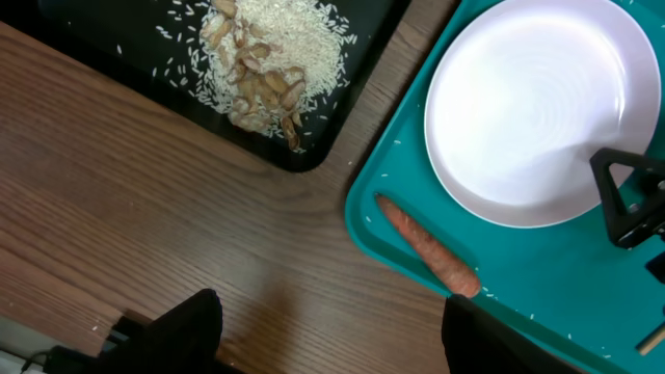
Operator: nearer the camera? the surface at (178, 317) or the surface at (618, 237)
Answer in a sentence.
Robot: Of the surface at (178, 317) and the surface at (618, 237), the lower depth value goes to the surface at (178, 317).
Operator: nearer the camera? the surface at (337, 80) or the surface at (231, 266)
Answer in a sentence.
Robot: Of the surface at (337, 80) and the surface at (231, 266), the lower depth value goes to the surface at (337, 80).
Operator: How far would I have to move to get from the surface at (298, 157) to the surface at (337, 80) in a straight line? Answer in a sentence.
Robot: The distance from the surface at (298, 157) to the surface at (337, 80) is 7.1 cm.
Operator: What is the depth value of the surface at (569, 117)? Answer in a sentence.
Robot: The distance from the camera to the surface at (569, 117) comes out to 28.0 cm.
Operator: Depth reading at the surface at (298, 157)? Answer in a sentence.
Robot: The picture puts the surface at (298, 157) at a depth of 29.0 cm.
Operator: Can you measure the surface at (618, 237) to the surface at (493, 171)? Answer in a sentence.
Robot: From the surface at (618, 237) to the surface at (493, 171) it is 9.7 cm.
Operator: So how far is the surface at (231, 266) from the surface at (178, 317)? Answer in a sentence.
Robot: The distance separating the surface at (231, 266) and the surface at (178, 317) is roughly 25.8 cm.
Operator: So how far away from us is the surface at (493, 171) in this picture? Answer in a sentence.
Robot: Seen from the camera, the surface at (493, 171) lies at a depth of 29.1 cm.
